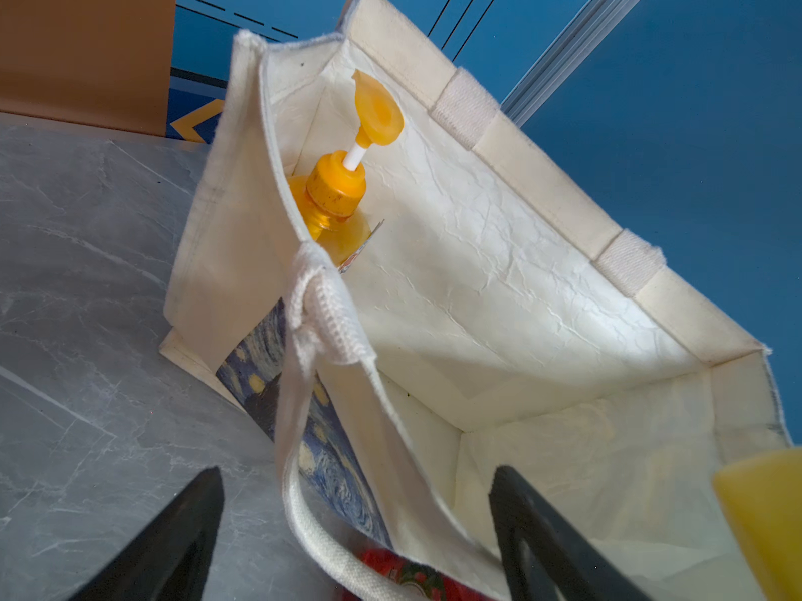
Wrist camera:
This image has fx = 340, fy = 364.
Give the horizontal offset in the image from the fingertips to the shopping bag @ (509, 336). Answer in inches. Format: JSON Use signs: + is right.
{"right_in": 5.4}

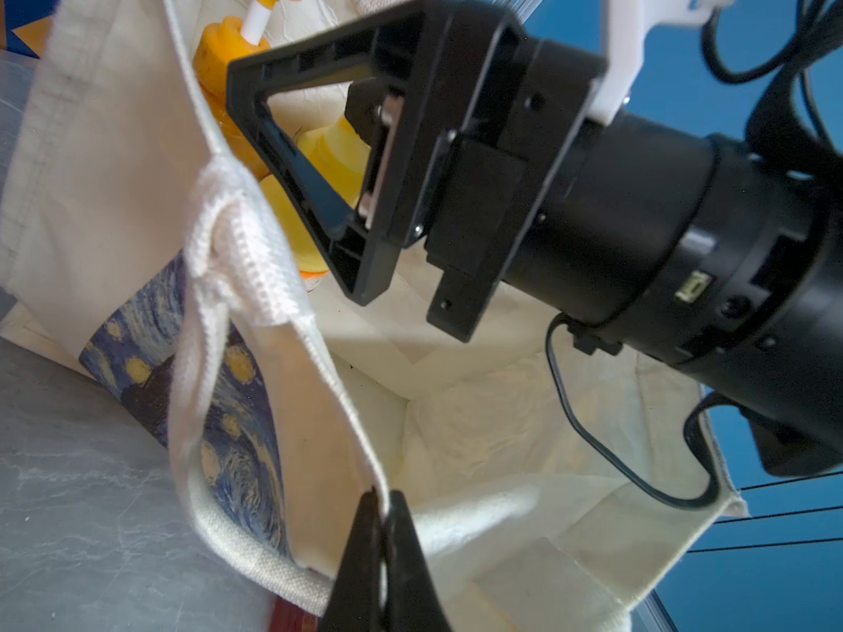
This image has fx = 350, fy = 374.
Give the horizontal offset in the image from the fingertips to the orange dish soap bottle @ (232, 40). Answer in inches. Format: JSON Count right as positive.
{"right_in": -2.6}

